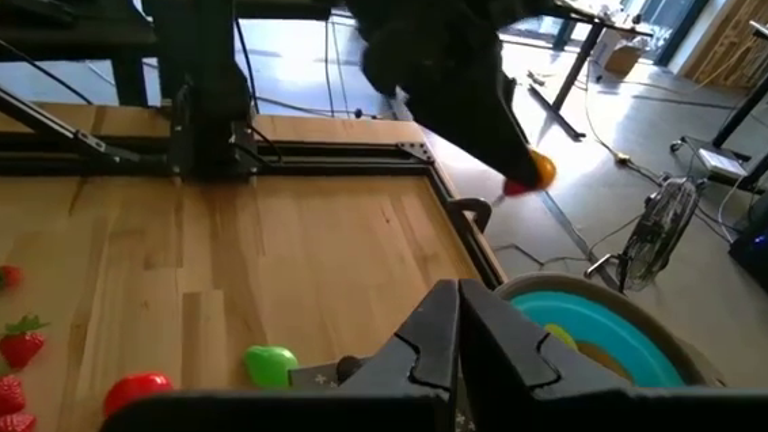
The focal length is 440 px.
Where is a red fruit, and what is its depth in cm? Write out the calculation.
Pixel: (0, 393)
Edge pixels: (2, 376), (2, 415)
Size in the image = 415 − 376 = 39 px
Real size ≈ 3.1 cm
Depth = focal length × real size ÷ size in the image = 440 × 3.1 ÷ 39 = 35.0 cm
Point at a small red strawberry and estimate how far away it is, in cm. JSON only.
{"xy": [3, 275], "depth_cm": 45.8}
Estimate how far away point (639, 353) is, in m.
0.39
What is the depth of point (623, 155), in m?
3.19
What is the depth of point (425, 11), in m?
0.19
